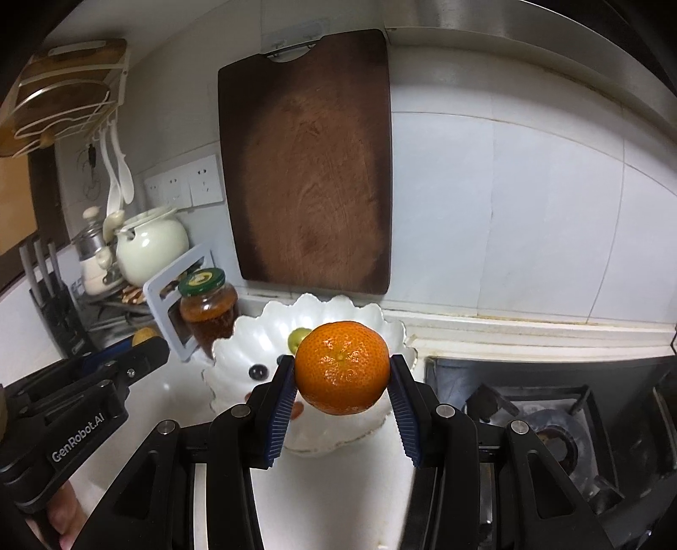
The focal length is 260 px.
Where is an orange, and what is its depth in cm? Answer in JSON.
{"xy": [342, 365], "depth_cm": 10.1}
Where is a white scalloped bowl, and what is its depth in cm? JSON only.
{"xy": [259, 339], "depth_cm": 40.8}
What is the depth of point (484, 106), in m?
0.240
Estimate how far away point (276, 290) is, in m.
0.496
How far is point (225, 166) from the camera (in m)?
0.358
